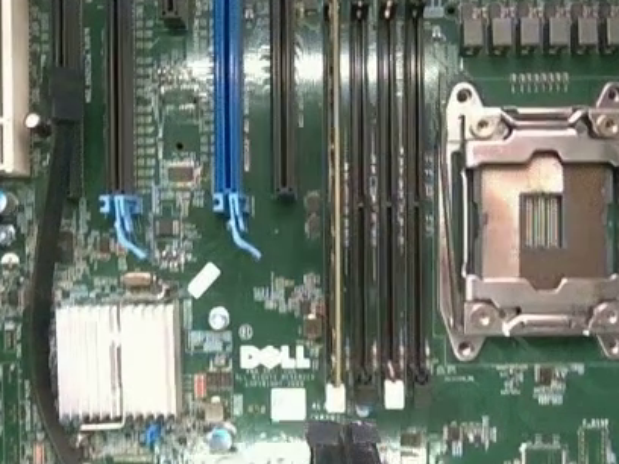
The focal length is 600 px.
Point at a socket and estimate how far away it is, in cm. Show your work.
Pixel: (548, 217)
Edges: (546, 106), (546, 335)
Size in the image = 335 - 106 = 229 px
True size: about 8.4 cm
Distance = focal length * true size / size in the image = 600 * 8.4 / 229 = 22.0 cm
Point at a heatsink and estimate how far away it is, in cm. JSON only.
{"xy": [117, 357], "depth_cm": 21.9}
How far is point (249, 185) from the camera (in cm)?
22.5
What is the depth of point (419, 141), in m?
0.221
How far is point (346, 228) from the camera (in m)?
0.222
